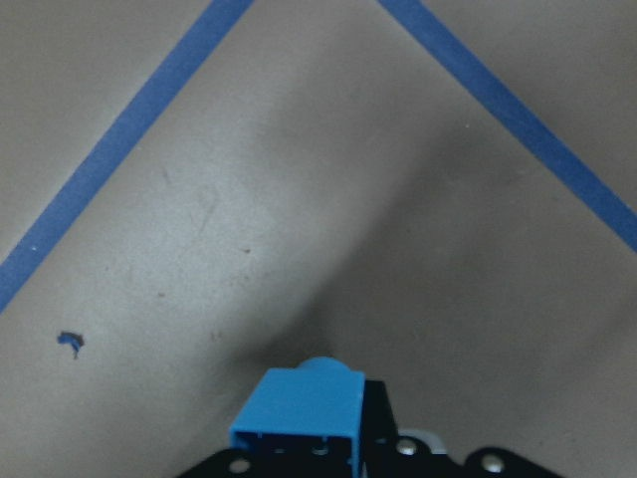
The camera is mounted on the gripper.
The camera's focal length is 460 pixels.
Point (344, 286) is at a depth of 17 cm.
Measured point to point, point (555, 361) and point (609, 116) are 9 cm apart.
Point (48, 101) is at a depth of 15 cm.
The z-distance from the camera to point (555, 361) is 18 cm.
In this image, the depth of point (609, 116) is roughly 16 cm.
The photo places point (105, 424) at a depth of 17 cm.
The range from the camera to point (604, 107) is 16 cm.
